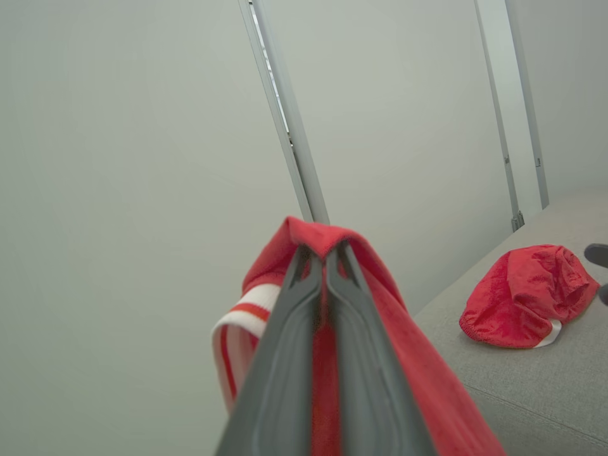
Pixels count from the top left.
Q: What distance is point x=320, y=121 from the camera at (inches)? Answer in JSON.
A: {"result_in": 31.0}
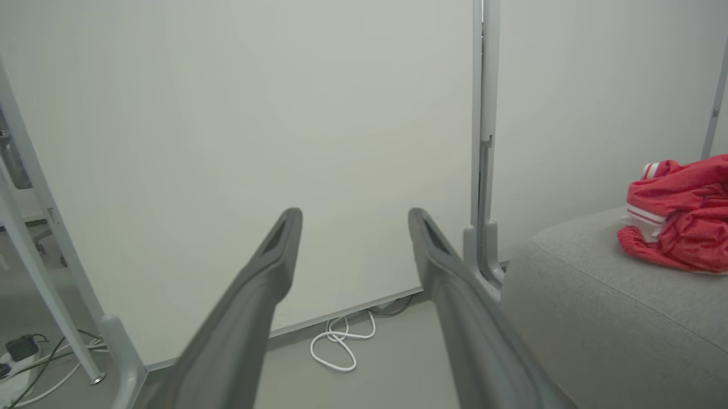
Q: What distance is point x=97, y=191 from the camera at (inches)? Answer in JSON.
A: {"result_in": 21.0}
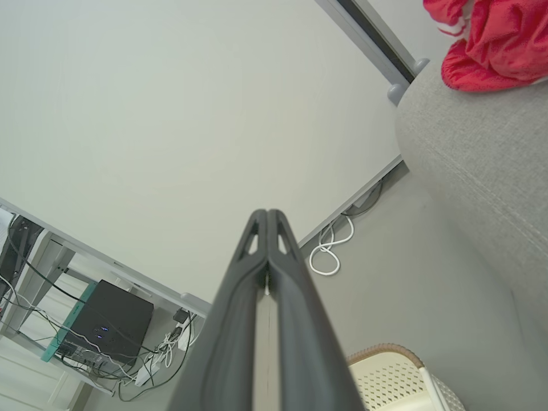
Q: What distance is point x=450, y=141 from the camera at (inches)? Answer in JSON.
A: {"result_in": 11.4}
